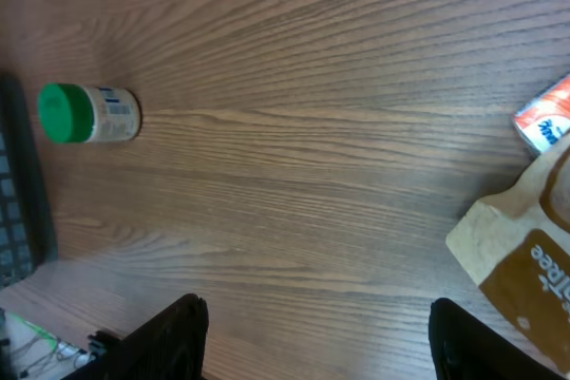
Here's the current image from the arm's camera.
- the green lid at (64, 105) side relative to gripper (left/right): left
